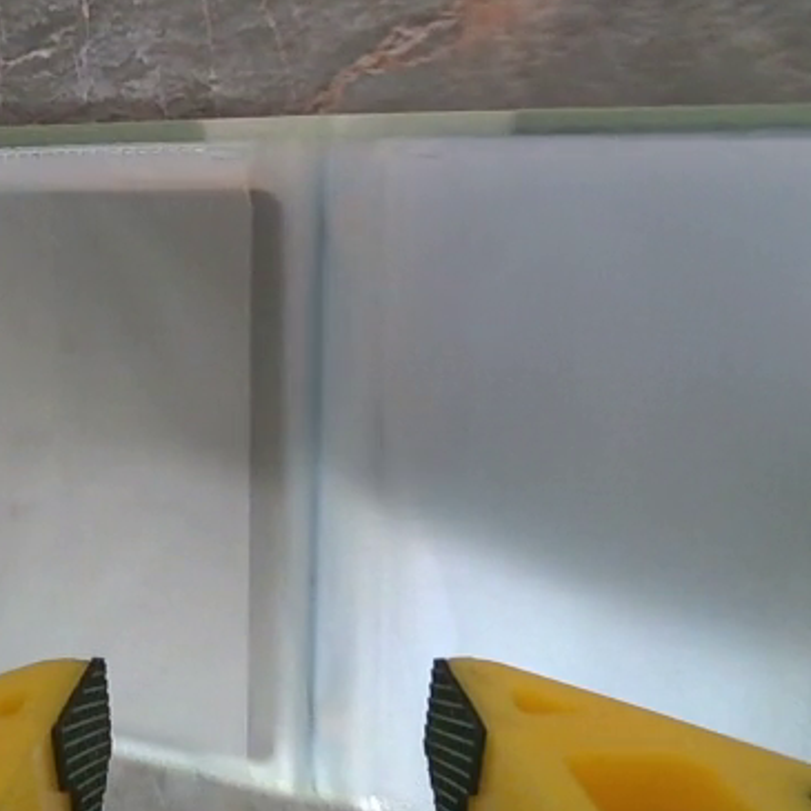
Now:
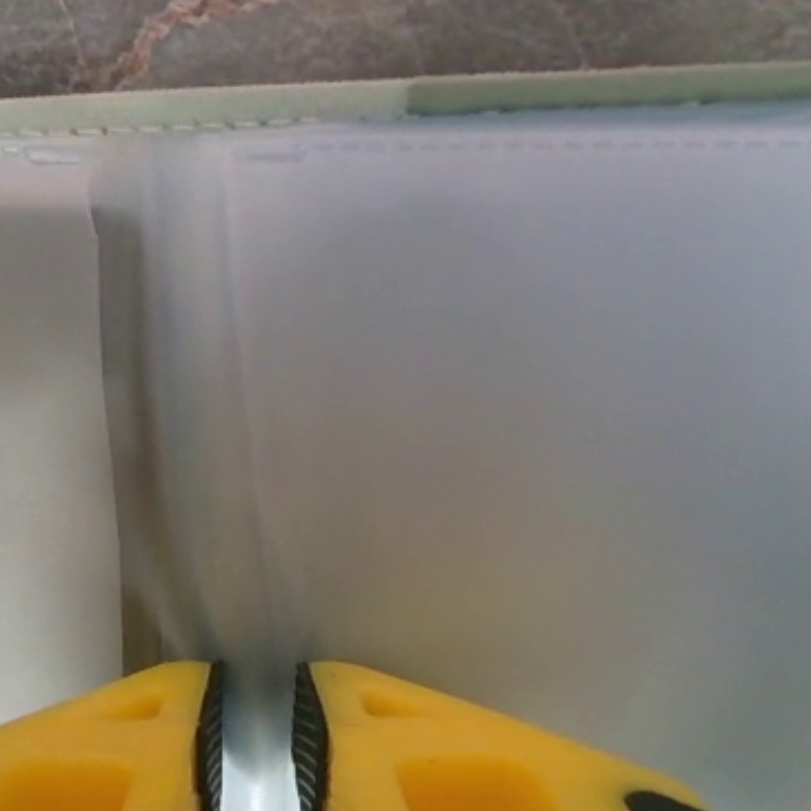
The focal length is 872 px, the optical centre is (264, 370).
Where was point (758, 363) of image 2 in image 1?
[756, 311]
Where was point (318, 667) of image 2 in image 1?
moved
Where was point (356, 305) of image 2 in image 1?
[472, 263]
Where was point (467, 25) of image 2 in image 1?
[559, 79]
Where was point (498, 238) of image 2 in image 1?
[574, 220]
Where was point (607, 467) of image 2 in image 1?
[646, 385]
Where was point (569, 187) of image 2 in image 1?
[624, 186]
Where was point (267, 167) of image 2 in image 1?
[417, 168]
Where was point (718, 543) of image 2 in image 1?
[727, 445]
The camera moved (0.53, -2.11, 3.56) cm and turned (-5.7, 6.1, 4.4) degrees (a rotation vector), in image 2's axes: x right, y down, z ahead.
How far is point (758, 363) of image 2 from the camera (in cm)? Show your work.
In image 1: (756, 311)
Lens distortion: small
With the camera's turn undone = (756, 311) rotated by (5.7, -6.1, -4.4) degrees = (637, 195)
Parallax in y = 195 - 363 = -168 px
Pixels from centre = 195 - 370 = -175 px
Depth = (focal length * move down - pixels from centre * move ahead) / parallax = (872 * (-2.11) - (-175) * 3.56) / (-168) = (-1839.92 - (-623)) / (-168) = -1216.92 / (-168) = 7.2 cm
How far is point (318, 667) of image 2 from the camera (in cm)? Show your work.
In image 1: it moved, so can't triangulate
Depth ~ 8.6 cm
